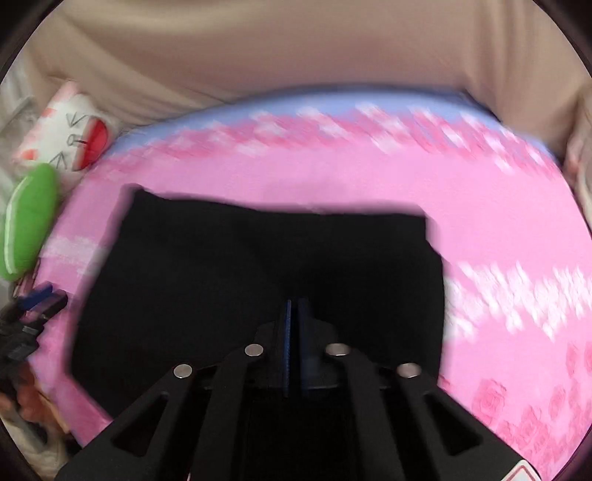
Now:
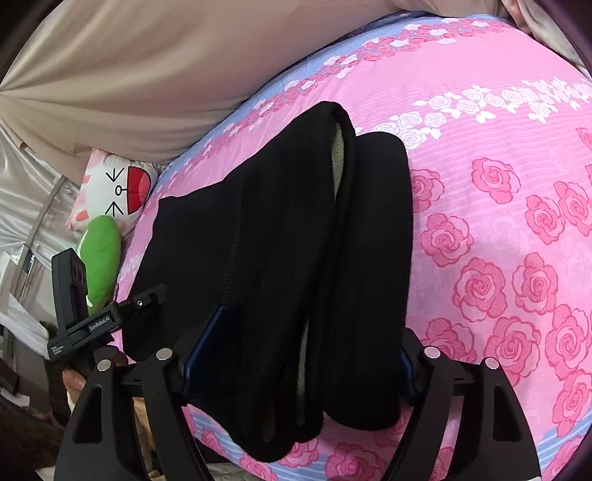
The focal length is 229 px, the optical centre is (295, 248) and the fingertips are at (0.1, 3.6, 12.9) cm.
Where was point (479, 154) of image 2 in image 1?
[490, 372]
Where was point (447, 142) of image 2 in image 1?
[473, 347]
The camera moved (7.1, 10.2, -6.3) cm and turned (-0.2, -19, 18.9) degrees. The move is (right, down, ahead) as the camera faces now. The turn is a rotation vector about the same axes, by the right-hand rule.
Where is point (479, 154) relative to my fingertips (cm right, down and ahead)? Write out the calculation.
In image 1: (490, 372)
Lens distortion: too large to triangulate
Depth ~ 11.1 cm
Right of the camera ~ 12.9 cm
Down from the camera ~ -6.6 cm
From the fingertips = (right, down, depth) - fingertips = (12.9, -6.6, 11.1) - (0.1, 3.6, 12.9) = (12.8, -10.2, -1.8) cm
Would the fingertips close on that exact spot? no
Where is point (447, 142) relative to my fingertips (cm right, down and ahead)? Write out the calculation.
In image 1: (473, 347)
Lens distortion: too large to triangulate
Depth ~ 13.2 cm
Right of the camera ~ 11.5 cm
Down from the camera ~ -8.1 cm
From the fingertips = (right, down, depth) - fingertips = (11.5, -8.1, 13.2) - (0.1, 3.6, 12.9) = (11.4, -11.7, 0.3) cm
Would the fingertips close on that exact spot? no
